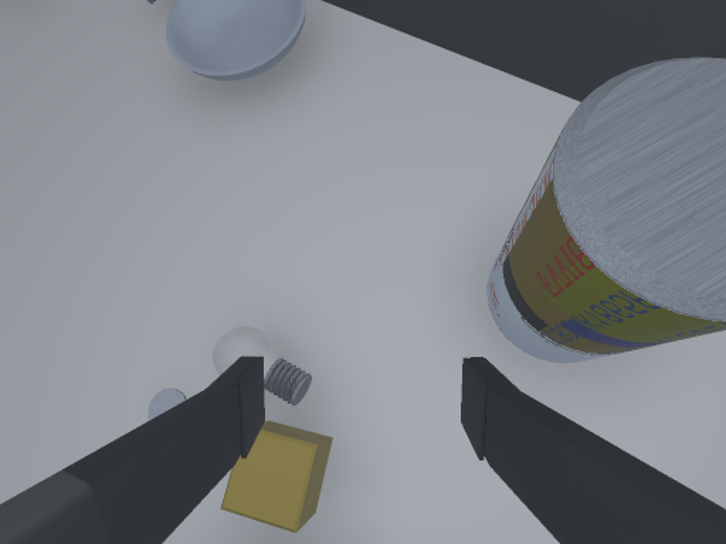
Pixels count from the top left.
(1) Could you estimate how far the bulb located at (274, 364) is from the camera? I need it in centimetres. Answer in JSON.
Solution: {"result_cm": 19.4}
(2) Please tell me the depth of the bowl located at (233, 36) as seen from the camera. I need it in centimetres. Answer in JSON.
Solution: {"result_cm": 28.0}
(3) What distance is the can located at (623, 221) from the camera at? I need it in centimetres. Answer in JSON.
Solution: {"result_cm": 8.9}
